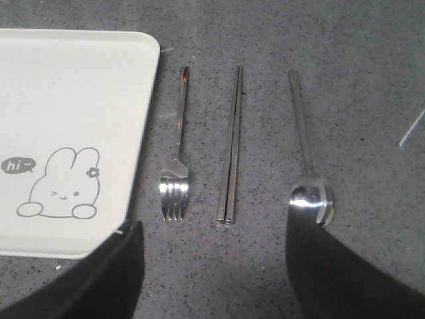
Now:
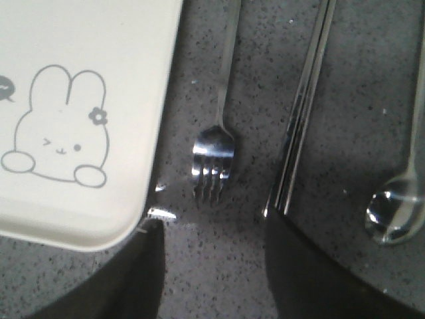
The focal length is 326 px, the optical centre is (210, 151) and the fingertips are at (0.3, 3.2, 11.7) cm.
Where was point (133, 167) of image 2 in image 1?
[116, 201]
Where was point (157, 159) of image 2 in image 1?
[134, 194]
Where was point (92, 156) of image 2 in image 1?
[87, 198]
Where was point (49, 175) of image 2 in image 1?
[52, 214]
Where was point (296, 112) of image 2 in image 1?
[228, 152]
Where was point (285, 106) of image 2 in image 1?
[221, 152]
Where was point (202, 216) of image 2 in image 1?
[170, 229]
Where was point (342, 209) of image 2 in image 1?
[275, 209]
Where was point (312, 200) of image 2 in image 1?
[251, 206]
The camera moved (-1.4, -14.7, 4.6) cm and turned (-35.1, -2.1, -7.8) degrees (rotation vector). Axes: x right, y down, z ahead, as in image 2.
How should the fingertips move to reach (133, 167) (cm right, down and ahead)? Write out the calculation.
In image 1: (116, 201)
Lens distortion: small
With the camera's turn undone = (116, 201) rotated by (35.1, 2.1, 7.8) degrees = (128, -24)
Disparity in y = -24 - 167 = -191 px
Pixels from centre = -24 - 151 = -175 px
Depth = (focal length * move down - pixels from centre * move ahead) / disparity = (326 * (-14.7) - (-175) * 4.6) / (-191) = (-4792.2 - (-805)) / (-191) = -3987.2 / (-191) = 20.9 cm
Right of the camera = (x - centre x) * depth / focal length = (133 - 210) * 20.9 / 326 = -4.9 cm
Down from the camera = (y - centre y) * depth / focal length = (167 - 151) * 20.9 / 326 = 1.0 cm
From the fingertips = (right, down, depth) - fingertips = (-4.9, 1.0, 20.9) - (0.3, 3.2, 11.7) = (-5.2, -2.2, 9.2) cm
Would the fingertips close on that exact spot? no
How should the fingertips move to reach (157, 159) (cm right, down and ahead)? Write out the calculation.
In image 1: (134, 194)
Lens distortion: small
With the camera's turn undone = (134, 194) rotated by (35.1, 2.1, 7.8) degrees = (147, -30)
Disparity in y = -30 - 159 = -189 px
Pixels from centre = -30 - 151 = -181 px
Depth = (focal length * move down - pixels from centre * move ahead) / disparity = (326 * (-14.7) - (-181) * 4.6) / (-189) = (-4792.2 - (-832.6)) / (-189) = -3959.6 / (-189) = 21.0 cm
Right of the camera = (x - centre x) * depth / focal length = (157 - 210) * 21.0 / 326 = -3.4 cm
Down from the camera = (y - centre y) * depth / focal length = (159 - 151) * 21.0 / 326 = 0.5 cm
From the fingertips = (right, down, depth) - fingertips = (-3.4, 0.5, 21.0) - (0.3, 3.2, 11.7) = (-3.7, -2.7, 9.3) cm
Would the fingertips close on that exact spot? no
